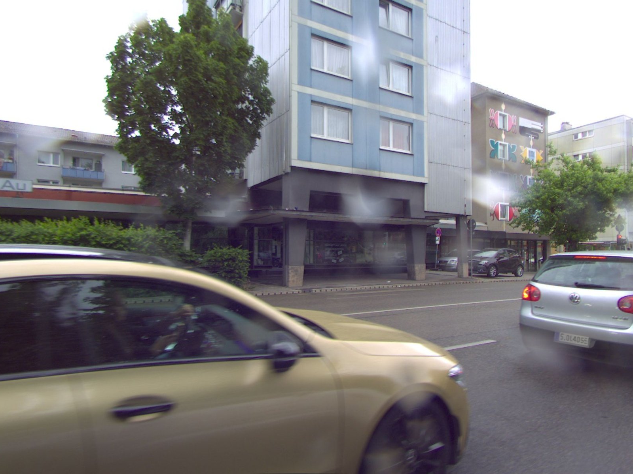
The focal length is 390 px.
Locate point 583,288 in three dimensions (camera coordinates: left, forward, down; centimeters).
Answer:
(-313, 469, 58)

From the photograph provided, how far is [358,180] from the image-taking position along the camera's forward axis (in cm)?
1759

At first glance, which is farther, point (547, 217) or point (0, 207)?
point (547, 217)

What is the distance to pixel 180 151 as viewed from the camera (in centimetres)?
1262

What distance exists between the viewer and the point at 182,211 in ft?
45.3

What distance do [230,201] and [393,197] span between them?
8598mm

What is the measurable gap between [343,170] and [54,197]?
11.0 metres

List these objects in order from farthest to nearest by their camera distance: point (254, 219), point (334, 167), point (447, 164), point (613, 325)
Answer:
point (447, 164), point (254, 219), point (334, 167), point (613, 325)

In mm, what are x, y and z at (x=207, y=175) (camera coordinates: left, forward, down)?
(4208, 14834, -2262)

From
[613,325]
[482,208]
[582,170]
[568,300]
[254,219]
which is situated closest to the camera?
[613,325]

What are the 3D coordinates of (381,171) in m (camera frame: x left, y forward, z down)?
(-2.96, 18.05, -2.92)

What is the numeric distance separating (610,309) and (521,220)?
29.9 m

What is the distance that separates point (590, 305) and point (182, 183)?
1267cm

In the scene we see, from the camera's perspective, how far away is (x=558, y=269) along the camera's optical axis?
493 cm

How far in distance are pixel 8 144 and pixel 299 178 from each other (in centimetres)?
3730

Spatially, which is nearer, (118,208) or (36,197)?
(36,197)

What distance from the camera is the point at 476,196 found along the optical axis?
36.8 metres

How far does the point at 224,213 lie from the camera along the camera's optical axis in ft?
53.0

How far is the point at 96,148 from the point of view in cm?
4041

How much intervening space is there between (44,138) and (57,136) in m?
1.25

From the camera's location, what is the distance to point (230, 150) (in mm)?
13972

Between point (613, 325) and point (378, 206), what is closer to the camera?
point (613, 325)

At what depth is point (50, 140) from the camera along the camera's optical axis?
3864 cm
